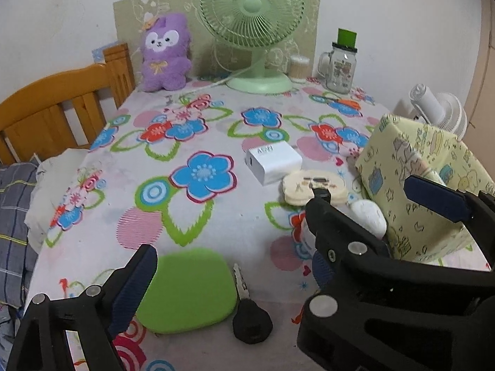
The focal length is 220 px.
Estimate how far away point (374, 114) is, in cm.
42.5
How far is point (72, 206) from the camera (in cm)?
23.3
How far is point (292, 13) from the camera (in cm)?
30.2
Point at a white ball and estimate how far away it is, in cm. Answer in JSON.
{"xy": [368, 214], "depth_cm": 19.9}
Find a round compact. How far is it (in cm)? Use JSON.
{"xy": [300, 184], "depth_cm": 23.0}
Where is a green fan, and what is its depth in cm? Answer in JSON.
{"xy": [241, 20], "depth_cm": 31.4}
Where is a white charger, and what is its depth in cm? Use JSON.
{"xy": [270, 162], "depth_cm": 24.8}
